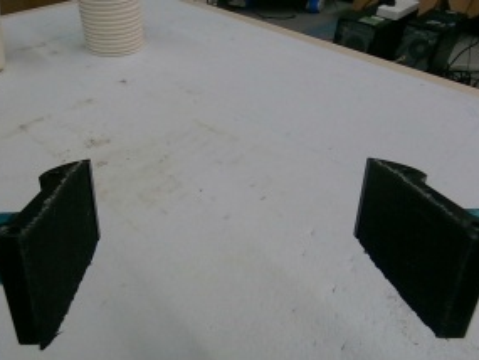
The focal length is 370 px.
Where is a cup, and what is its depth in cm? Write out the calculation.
Pixel: (113, 22)
Opposite edges: (83, 27), (142, 27)
Size in pixels = 142 − 83 = 59 px
True size ≈ 6.9 cm
Depth = focal length × true size / size in pixels = 370 × 6.9 / 59 = 43.3 cm
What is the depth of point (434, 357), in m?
0.176
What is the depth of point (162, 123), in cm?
32.8
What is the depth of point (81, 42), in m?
0.471
